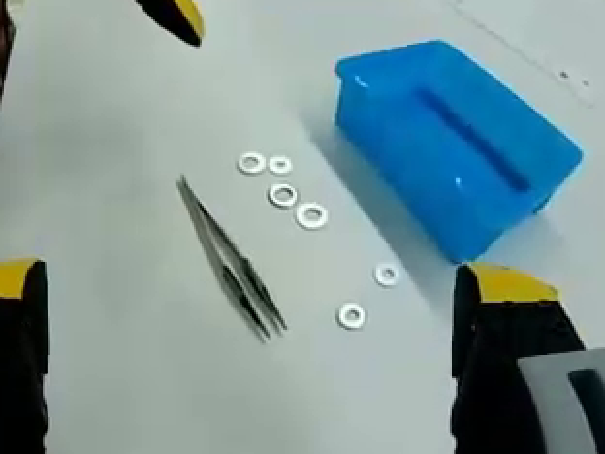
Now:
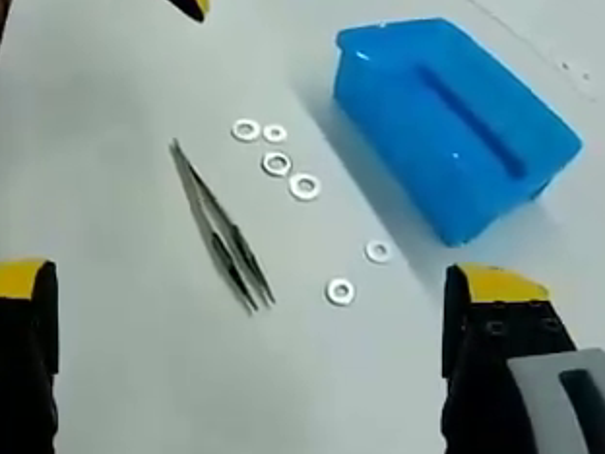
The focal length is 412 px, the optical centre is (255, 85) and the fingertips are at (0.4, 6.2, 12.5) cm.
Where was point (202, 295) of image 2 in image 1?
[214, 325]
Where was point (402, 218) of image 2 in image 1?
[408, 240]
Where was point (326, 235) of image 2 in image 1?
[335, 262]
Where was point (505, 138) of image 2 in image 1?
[506, 155]
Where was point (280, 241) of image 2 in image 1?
[290, 270]
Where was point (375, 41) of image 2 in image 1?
[375, 68]
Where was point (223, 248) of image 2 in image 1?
[234, 280]
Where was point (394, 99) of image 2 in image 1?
[397, 123]
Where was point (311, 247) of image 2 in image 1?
[321, 275]
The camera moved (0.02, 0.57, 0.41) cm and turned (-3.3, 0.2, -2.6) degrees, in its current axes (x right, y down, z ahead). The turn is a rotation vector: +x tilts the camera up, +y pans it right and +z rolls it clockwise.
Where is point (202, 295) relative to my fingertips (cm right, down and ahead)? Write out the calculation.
Match in image 1: (214, 325)
Lens distortion: too large to triangulate
Depth ≈ 18.7 cm
Right of the camera ≈ -2.7 cm
Down from the camera ≈ 10.6 cm
From the fingertips = (right, down, depth) − fingertips = (-2.7, 10.6, 18.7) − (0.4, 6.2, 12.5) = (-3.1, 4.4, 6.2) cm
Between the fingers? no
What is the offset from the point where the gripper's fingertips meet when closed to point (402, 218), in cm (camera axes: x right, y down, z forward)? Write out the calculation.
Match in image 1: (408, 240)
Lens distortion: too large to triangulate
Depth ≈ 23.4 cm
Right of the camera ≈ 9.1 cm
Down from the camera ≈ 8.2 cm
From the fingertips = (right, down, depth) − fingertips = (9.1, 8.2, 23.4) − (0.4, 6.2, 12.5) = (8.7, 2.0, 10.9) cm
Between the fingers? no
